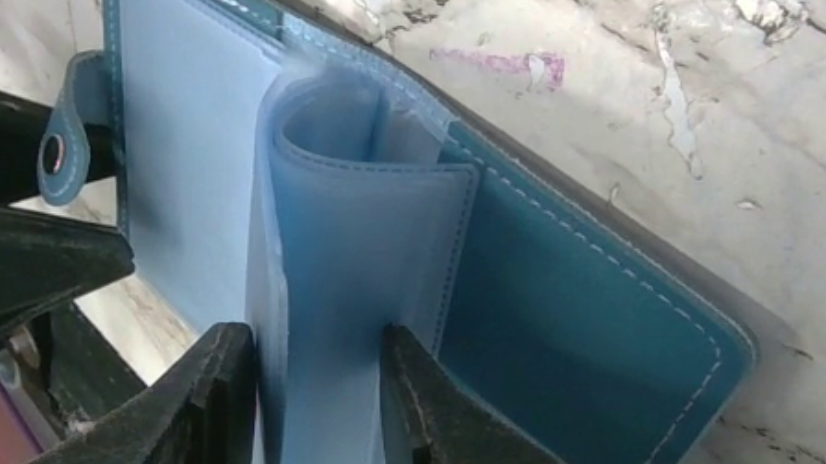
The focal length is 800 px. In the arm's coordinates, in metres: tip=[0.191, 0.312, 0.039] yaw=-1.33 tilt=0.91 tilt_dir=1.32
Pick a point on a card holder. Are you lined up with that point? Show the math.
Card holder: at (336, 214)
Spot straight below the gripper: (413, 290)
Error right in the picture ≈ 0.012 m (measured in the arm's xy plane; from this camera angle, the point appears left of the landing spot)
Error up in the picture ≈ 0.032 m
Picture right, in the arm's axes = (cos(yaw), sin(yaw)) = (cos(-1.33), sin(-1.33)) = (0.238, -0.971)
Picture up, in the arm's axes = (-sin(yaw), cos(yaw)) = (0.971, 0.238)
Move = error right · picture right + error up · picture up = 0.012 · (0.238, -0.971) + 0.032 · (0.971, 0.238) = (0.034, -0.004) m
Target = tip + move = (0.191, 0.312) + (0.034, -0.004) = (0.225, 0.308) m
Length of the move = √(0.034² + (-0.004)²) = 0.034 m
Lined up (within 0.02 m)? 0.034 ≥ 0.02, so no
